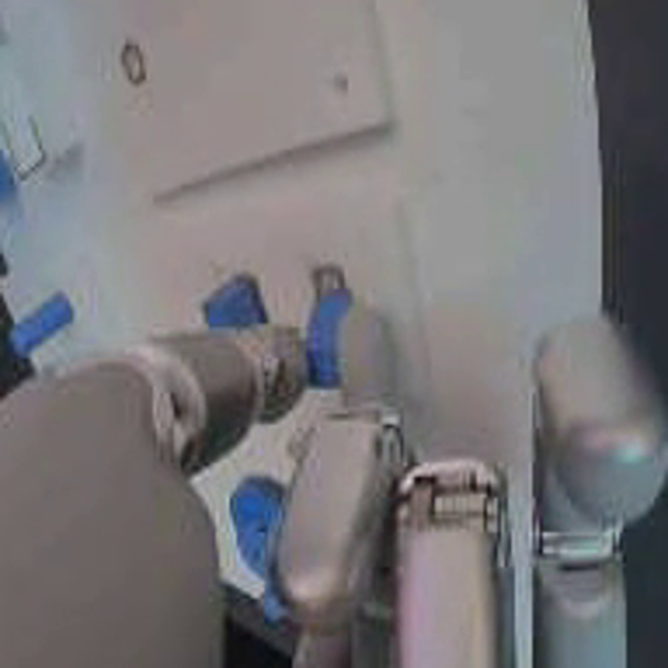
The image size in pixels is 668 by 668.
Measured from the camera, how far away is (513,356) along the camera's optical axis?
0.435 ft

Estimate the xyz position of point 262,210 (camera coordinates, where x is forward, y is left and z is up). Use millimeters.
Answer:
(158, 23, 34)

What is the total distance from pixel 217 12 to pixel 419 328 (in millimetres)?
96

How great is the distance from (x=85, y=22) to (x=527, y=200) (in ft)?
0.54

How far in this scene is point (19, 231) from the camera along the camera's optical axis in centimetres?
27.6

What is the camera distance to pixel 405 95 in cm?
12.0

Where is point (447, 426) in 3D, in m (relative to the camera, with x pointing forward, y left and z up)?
(0.156, -0.038, -0.024)

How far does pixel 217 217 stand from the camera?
171mm

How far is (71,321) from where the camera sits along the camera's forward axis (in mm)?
255

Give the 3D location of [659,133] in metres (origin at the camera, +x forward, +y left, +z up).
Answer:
(0.094, -0.075, 0.039)

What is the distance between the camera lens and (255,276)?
16.7cm

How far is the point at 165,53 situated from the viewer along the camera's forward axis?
14.4cm

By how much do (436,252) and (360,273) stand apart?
24 mm

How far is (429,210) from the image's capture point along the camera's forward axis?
129mm

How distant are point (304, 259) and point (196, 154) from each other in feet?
0.16

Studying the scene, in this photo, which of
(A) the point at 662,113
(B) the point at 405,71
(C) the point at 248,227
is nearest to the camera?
(A) the point at 662,113

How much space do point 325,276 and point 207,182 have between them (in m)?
0.06

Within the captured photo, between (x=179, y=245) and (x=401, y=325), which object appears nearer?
(x=401, y=325)

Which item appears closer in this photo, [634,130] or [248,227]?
[634,130]

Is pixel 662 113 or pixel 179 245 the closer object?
pixel 662 113

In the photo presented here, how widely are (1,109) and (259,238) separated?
15.7cm

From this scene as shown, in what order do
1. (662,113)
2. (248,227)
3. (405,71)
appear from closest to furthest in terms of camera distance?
(662,113) < (405,71) < (248,227)

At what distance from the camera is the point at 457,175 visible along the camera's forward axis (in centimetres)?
12.1
